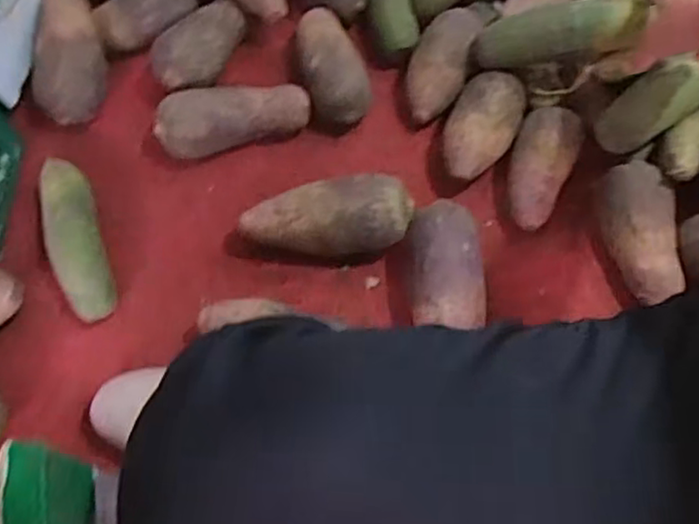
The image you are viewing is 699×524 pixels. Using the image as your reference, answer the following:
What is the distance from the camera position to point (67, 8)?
68.6 centimetres

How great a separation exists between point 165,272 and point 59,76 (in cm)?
24.5

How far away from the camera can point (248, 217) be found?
2.160ft

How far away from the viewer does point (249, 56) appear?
0.781m

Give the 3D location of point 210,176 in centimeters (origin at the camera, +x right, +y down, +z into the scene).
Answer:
(-15.4, -9.5, 72.6)

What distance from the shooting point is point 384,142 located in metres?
0.759

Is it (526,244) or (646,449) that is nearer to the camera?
(646,449)

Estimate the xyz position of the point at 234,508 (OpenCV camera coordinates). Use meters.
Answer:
(-0.036, 0.077, 0.208)

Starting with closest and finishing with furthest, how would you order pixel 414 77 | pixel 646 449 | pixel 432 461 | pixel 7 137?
1. pixel 432 461
2. pixel 646 449
3. pixel 7 137
4. pixel 414 77

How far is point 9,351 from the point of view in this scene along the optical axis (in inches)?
24.12

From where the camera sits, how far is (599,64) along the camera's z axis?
2.303 feet

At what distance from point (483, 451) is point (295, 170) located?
55.8 cm

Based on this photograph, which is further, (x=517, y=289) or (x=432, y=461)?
(x=517, y=289)

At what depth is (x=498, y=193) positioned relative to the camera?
0.764 m

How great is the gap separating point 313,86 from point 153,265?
0.264 m

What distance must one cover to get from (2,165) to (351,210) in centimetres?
35.2

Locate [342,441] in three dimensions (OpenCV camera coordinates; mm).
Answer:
(-2, 60, 224)

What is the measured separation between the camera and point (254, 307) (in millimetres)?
615

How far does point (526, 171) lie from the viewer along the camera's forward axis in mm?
696

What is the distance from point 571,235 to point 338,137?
27.9cm

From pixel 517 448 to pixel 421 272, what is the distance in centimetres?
41.6

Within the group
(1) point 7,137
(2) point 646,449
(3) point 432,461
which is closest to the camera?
(3) point 432,461

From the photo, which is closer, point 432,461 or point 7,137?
point 432,461
